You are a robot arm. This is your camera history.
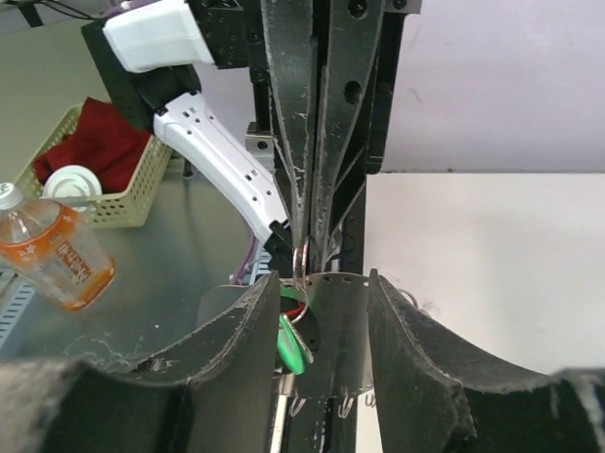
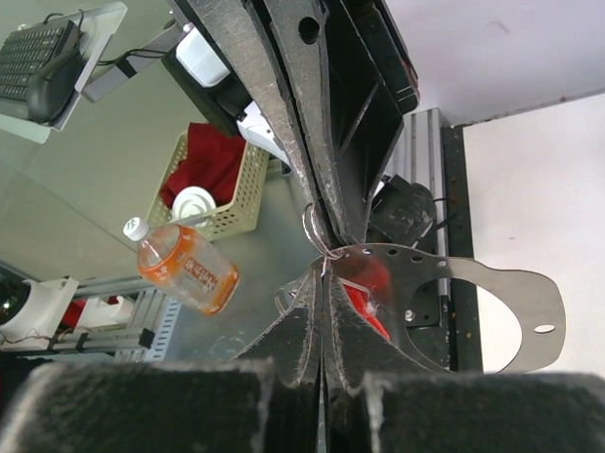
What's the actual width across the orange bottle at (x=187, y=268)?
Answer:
approx. 9.7cm
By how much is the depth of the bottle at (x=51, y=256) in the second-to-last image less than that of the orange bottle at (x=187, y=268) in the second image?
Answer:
8.7cm
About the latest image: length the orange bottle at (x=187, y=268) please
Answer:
approx. 19.6cm
